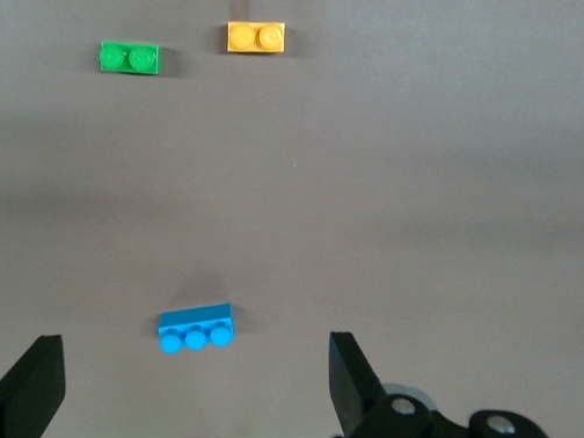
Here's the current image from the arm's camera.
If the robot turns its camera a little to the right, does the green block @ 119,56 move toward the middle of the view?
No.

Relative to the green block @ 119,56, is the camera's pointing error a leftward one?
No.

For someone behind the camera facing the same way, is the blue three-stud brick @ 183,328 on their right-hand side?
No.

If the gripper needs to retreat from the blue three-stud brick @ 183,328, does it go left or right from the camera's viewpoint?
Right.

